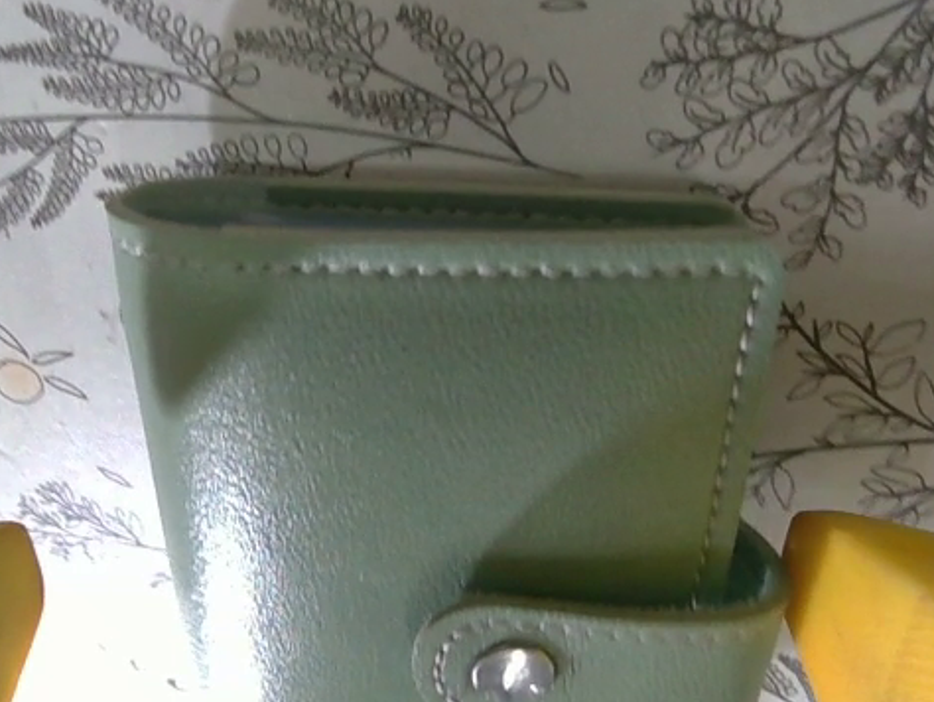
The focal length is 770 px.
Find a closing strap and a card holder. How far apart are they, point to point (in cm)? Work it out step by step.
Closing strap: pixel (538, 667), depth ≈ 8.5 cm
Card holder: pixel (450, 421), depth ≈ 8.1 cm
Offset across the image ≈ 3.0 cm
Depth offset = 8.5 - 8.1 = 0.4 cm
Total distance = √(offset across the image² + depth offset²) = √(3.0² + 0.4²) = 3.0 cm
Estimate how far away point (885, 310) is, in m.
0.092
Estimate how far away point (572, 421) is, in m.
0.080
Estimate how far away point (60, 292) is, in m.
0.112
